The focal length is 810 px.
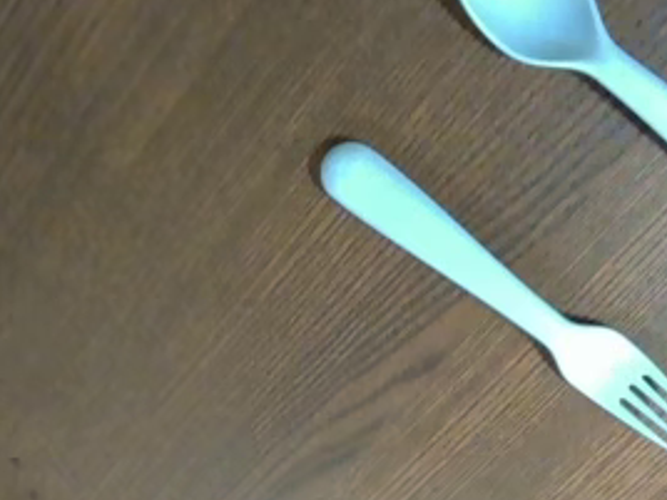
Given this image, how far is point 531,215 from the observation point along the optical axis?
28.3cm

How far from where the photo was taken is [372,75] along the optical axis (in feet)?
0.91

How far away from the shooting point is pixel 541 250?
0.937ft

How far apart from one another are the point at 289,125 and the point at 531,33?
0.09m

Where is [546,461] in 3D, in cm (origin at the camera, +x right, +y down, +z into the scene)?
(8.2, 8.1, 30.5)

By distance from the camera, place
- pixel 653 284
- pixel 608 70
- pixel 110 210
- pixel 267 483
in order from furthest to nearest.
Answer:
1. pixel 267 483
2. pixel 110 210
3. pixel 653 284
4. pixel 608 70

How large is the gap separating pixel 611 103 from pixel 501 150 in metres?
0.04

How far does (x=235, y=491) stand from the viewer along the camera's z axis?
0.33 meters

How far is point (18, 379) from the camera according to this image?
1.075 feet

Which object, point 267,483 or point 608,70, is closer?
point 608,70

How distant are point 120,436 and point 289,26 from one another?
0.17 meters

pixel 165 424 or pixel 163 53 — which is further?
pixel 165 424

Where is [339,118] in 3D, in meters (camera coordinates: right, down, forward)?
(0.003, -0.046, 0.284)

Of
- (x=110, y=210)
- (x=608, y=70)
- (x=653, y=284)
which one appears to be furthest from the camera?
(x=110, y=210)

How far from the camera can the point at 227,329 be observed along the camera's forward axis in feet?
1.02

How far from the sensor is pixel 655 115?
0.26 metres

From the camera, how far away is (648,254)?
0.28m

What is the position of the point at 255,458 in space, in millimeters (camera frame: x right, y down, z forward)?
(-31, 84, 322)

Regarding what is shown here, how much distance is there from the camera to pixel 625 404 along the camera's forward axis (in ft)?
0.96

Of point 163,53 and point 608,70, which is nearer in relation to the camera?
point 608,70

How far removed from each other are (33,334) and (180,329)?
0.197 feet

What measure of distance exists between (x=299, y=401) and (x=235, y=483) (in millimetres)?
47
